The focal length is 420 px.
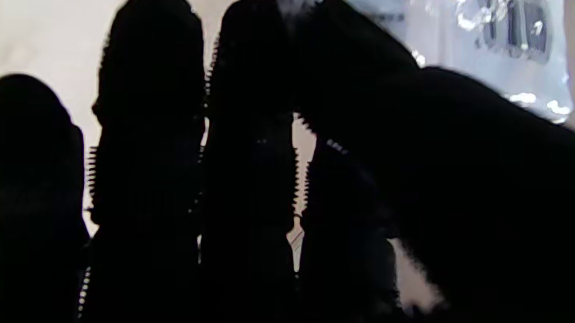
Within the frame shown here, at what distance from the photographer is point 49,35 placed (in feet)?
1.740

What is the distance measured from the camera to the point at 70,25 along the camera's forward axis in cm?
54.2

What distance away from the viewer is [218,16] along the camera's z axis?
0.643 m

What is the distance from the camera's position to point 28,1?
0.515 meters
